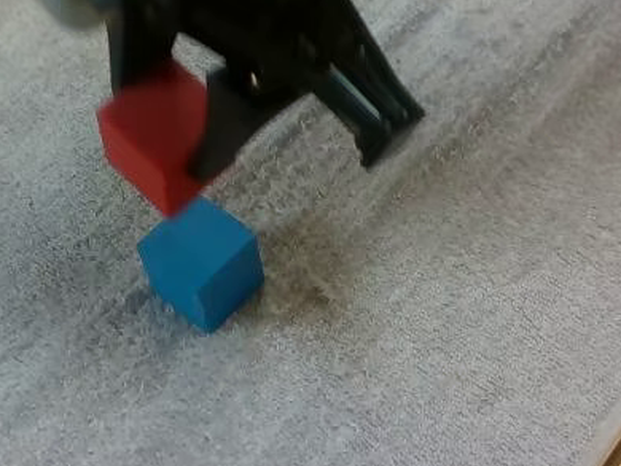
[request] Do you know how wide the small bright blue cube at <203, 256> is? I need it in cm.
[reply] Looks like 5.3 cm.
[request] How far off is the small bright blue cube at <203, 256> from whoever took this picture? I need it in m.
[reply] It's about 0.420 m away.
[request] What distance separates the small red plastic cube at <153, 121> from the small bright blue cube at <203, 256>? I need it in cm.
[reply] Close to 8.1 cm.
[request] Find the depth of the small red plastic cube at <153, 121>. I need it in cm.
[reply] Roughly 35.6 cm from the viewpoint.
